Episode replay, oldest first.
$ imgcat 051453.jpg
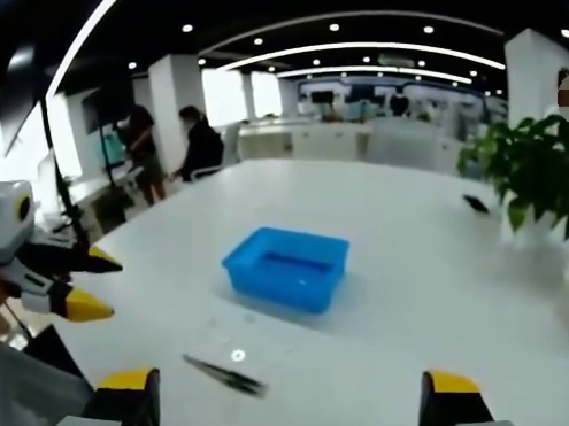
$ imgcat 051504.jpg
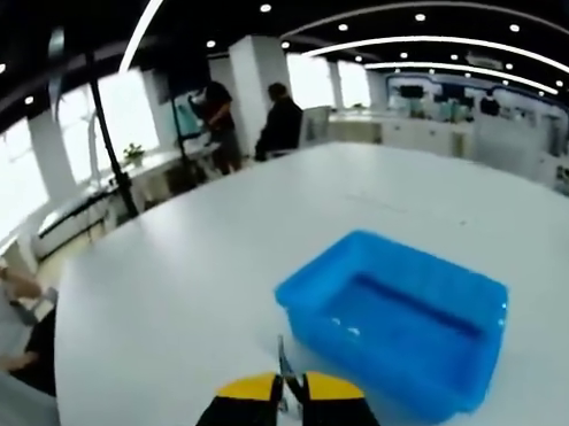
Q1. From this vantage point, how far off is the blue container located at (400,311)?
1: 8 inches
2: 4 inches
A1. 1: 8 inches

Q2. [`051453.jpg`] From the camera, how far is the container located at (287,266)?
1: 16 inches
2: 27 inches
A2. 1: 16 inches

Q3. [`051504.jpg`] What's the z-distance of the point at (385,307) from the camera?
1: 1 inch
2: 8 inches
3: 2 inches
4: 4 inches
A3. 2: 8 inches

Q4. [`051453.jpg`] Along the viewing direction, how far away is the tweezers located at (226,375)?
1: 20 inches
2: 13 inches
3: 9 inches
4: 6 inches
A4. 3: 9 inches

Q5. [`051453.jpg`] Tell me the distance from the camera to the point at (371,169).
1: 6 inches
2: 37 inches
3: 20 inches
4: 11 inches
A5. 2: 37 inches

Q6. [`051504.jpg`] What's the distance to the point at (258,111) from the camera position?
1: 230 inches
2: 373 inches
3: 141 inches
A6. 3: 141 inches

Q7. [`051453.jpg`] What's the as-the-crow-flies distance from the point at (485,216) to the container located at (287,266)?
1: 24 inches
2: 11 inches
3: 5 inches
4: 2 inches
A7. 1: 24 inches

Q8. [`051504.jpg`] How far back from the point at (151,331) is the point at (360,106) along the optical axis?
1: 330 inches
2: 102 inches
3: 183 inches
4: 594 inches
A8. 3: 183 inches

